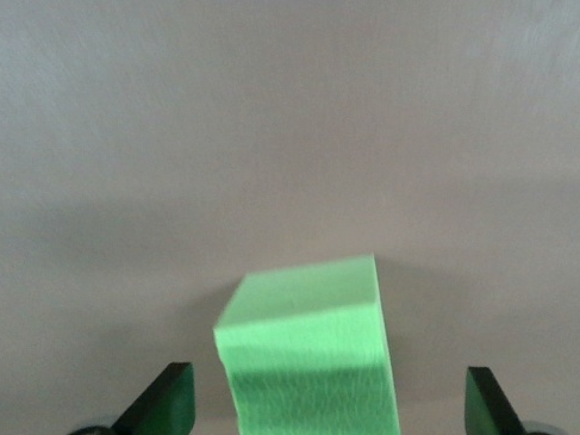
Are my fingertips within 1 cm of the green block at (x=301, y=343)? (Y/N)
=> N
